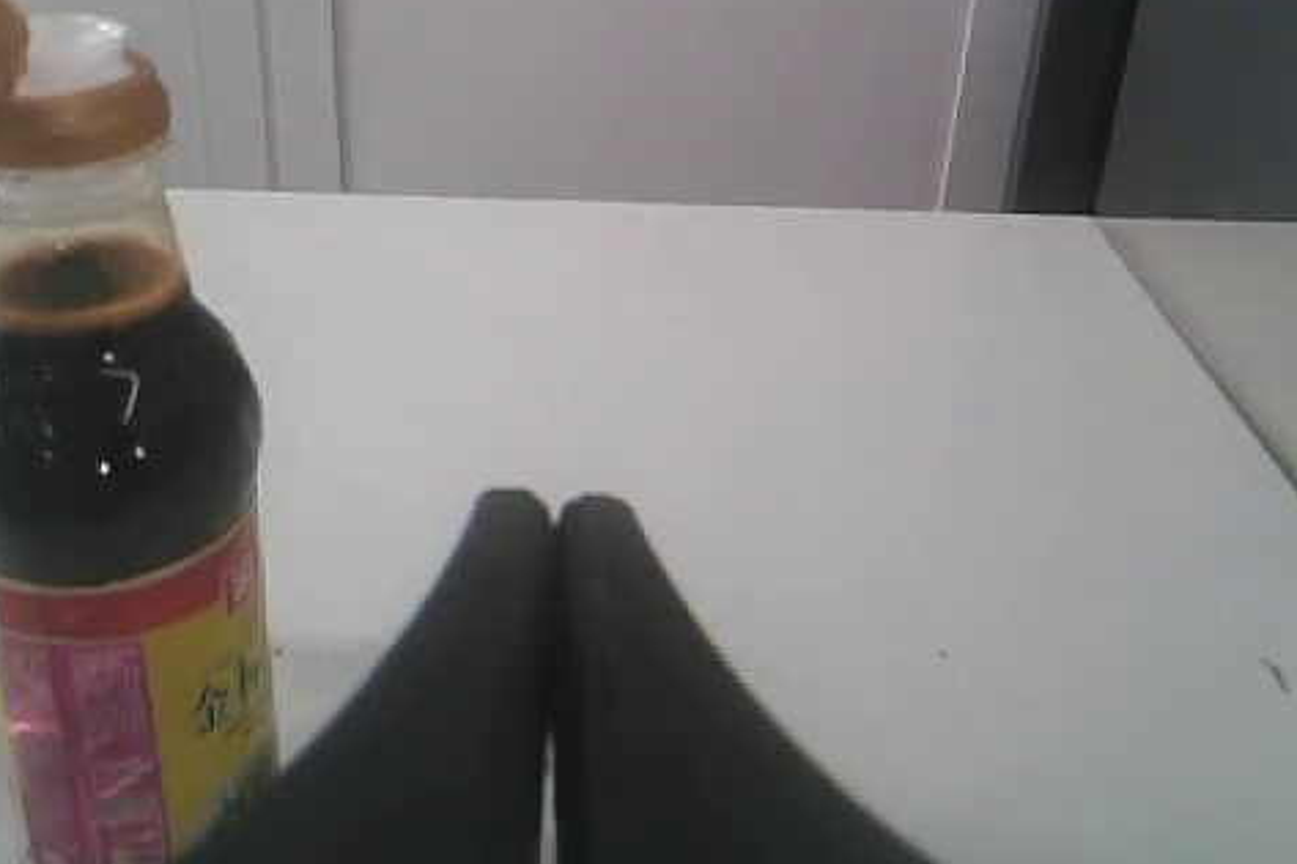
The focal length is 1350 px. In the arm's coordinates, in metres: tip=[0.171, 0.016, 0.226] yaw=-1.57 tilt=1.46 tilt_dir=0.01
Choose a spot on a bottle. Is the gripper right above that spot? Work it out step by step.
Bottle: at (97, 404)
Going straight down, the gripper lands: below the picture
Error right in the picture ≈ -0.088 m
Error up in the picture ≈ 0.126 m
Picture right, in the arm's axes = (cos(yaw), sin(yaw)) = (cos(-1.57), sin(-1.57)) = (0.001, -1.000)
Picture up, in the arm's axes = (-sin(yaw), cos(yaw)) = (1.000, 0.001)
Move = error right * picture right + error up * picture up = -0.088 * (0.001, -1.000) + 0.126 * (1.000, 0.001) = (0.126, 0.088) m
Target = tip + move = (0.171, 0.016) + (0.126, 0.088) = (0.297, 0.104) m
Distance to move = sqrt(0.126^2 + 0.088^2) = 0.154 m
Lined up (within 0.02 m)? 0.154 >= 0.02, so no
